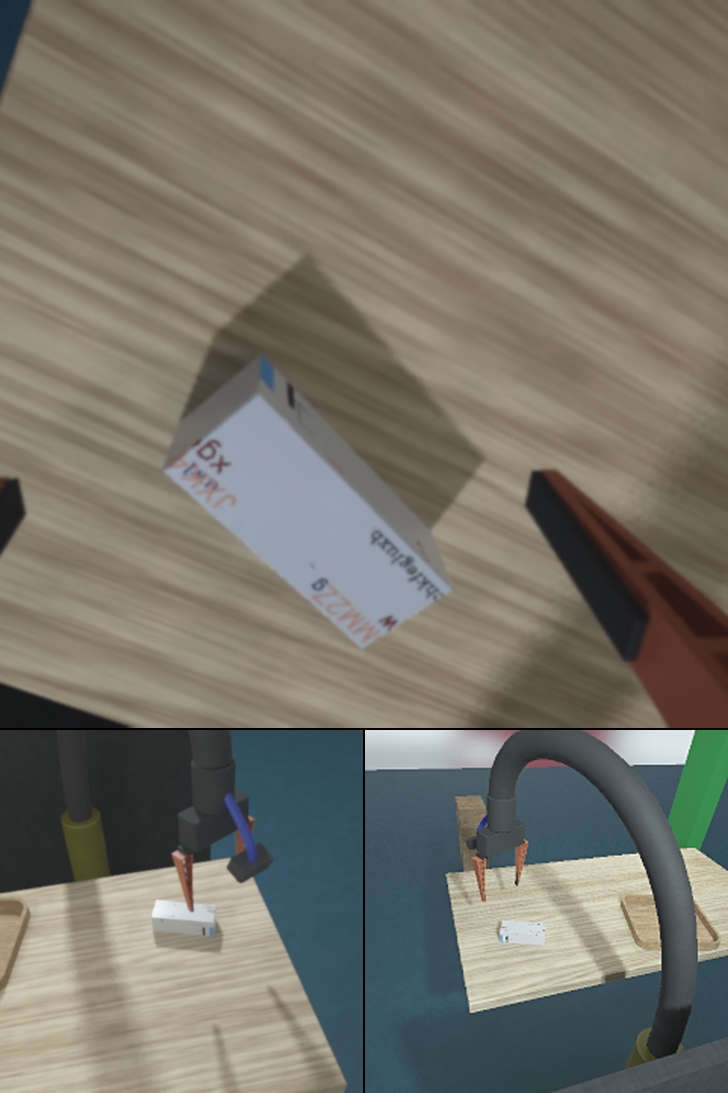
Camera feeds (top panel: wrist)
Seen from the gripper's frame, the fingertips reach the box by moving 0.010 m to the right, 0.059 m down and 0.075 m forward.
